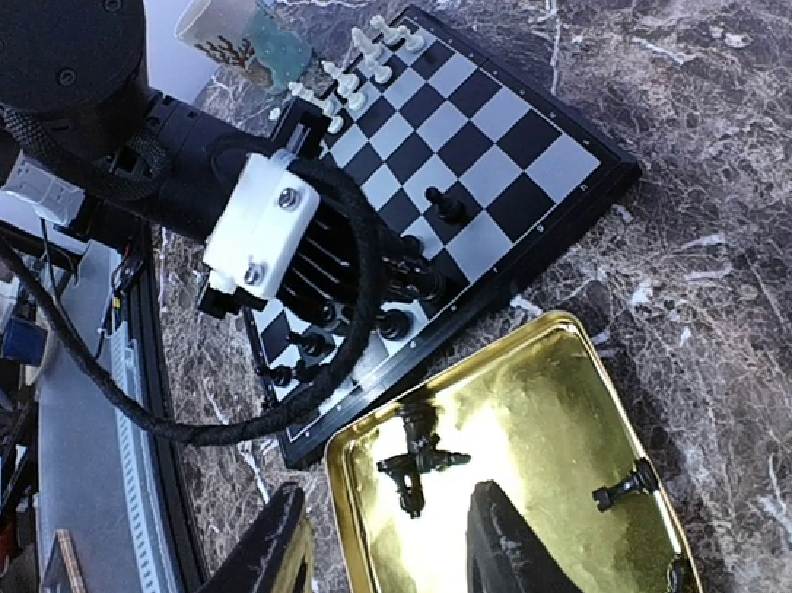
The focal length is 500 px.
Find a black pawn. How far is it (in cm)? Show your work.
Position in the image: (449, 207)
Endpoints: (426, 197), (463, 217)
Size in pixels = sqrt((463 - 426)^2 + (217 - 197)^2) = 42 px
Actual size: about 2.5 cm
Distance = focal length * actual size / size in pixels = 500 * 2.5 / 42 = 29.8 cm
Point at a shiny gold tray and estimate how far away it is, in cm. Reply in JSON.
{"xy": [531, 404], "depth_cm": 23.5}
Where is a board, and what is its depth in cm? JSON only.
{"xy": [455, 126], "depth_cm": 32.1}
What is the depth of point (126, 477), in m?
0.461
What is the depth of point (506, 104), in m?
0.300
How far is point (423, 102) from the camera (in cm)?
35.1
